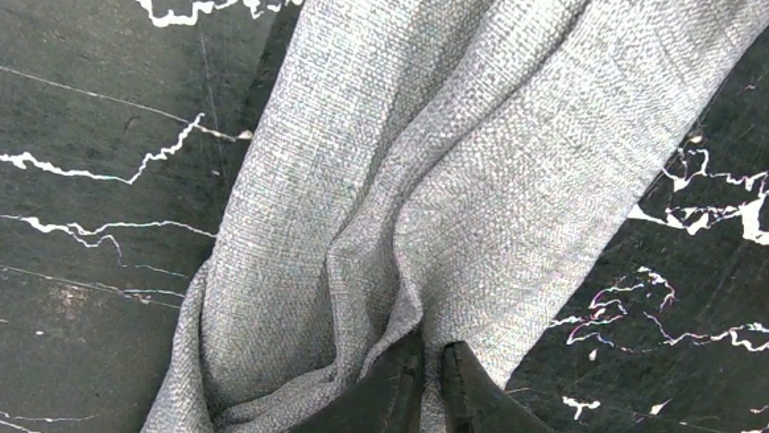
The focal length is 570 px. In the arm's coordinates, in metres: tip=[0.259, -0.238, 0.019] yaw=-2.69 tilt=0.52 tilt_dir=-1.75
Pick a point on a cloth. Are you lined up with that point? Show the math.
Cloth: pixel (500, 78)
Going straight down, the gripper lands at: (419, 326)
Offset right in the picture ≈ 0.017 m
Offset up in the picture ≈ 0.065 m
Picture right, in the arm's axes = (cos(yaw), sin(yaw)) = (cos(-2.69), sin(-2.69)) = (-0.900, -0.436)
Picture up, in the arm's axes = (-sin(yaw), cos(yaw)) = (0.436, -0.900)
Move = offset right × picture right + offset up × picture up = 0.017 × (-0.900, -0.436) + 0.065 × (0.436, -0.900) = (0.013, -0.066) m
Target = tip + move = (0.259, -0.238) + (0.013, -0.066) = (0.272, -0.304) m
Distance to move = √(0.013² + (-0.066)²) = 0.067 m
Lined up (within 0.02 m)? 0.067 ≥ 0.02, so no
